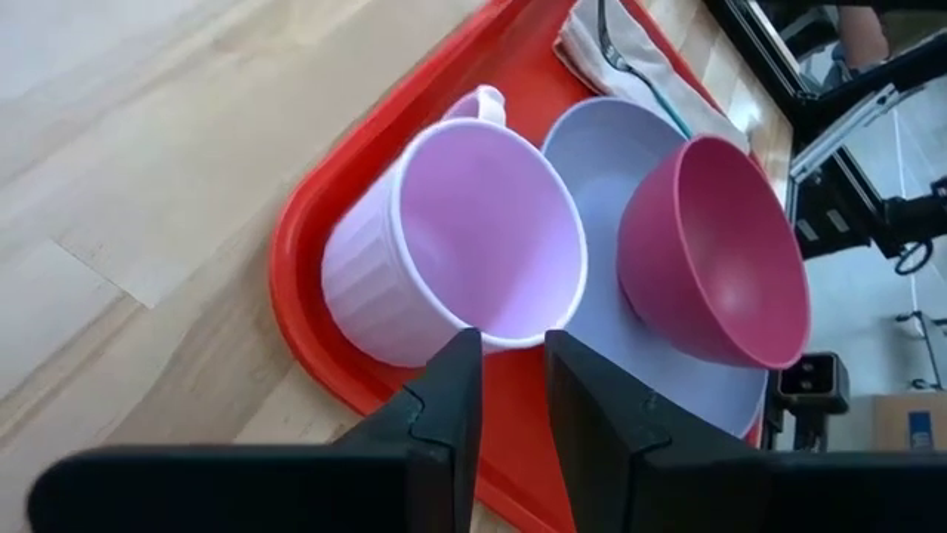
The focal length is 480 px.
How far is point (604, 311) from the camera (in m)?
0.322
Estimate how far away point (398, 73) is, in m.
0.289
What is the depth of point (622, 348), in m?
0.322
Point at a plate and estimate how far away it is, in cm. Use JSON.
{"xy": [610, 141], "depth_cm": 35.9}
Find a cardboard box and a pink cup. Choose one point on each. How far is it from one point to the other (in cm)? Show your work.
Cardboard box: pixel (909, 413), depth: about 268.3 cm
Pink cup: pixel (455, 256), depth: about 25.0 cm
Difference across the image: about 259.3 cm
Depth difference = 268.3 - 25.0 = 243.3 cm
Distance = sqrt(difference across the image^2 + depth difference^2) = sqrt(259.3^2 + 243.3^2) = 355.6 cm
